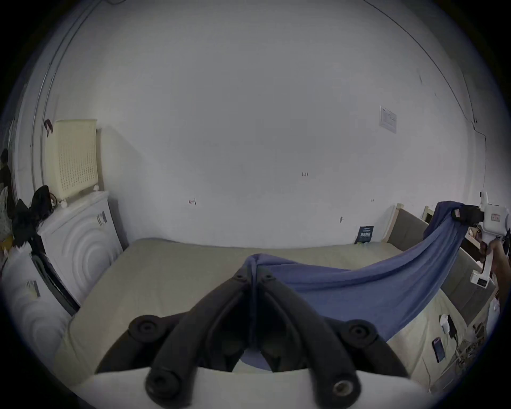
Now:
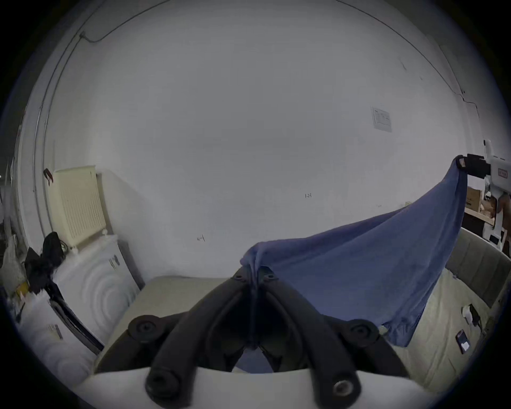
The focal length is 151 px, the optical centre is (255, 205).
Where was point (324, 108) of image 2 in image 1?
[334, 96]
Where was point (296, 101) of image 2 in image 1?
[308, 84]
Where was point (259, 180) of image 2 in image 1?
[260, 151]
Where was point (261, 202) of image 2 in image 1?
[258, 173]
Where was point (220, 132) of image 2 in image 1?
[229, 99]
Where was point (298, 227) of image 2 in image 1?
[290, 204]
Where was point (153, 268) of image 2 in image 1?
[140, 228]
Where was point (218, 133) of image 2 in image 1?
[227, 99]
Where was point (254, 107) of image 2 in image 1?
[267, 82]
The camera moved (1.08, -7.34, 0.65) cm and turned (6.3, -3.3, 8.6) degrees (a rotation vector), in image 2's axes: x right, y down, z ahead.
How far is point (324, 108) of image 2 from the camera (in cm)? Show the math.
Same point in image 1: (334, 96)
Lens distortion: too large to triangulate
Estimated depth ≈ 70.0 cm
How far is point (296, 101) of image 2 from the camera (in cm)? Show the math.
Same point in image 1: (308, 84)
Lens distortion: too large to triangulate
Estimated depth ≈ 68.5 cm
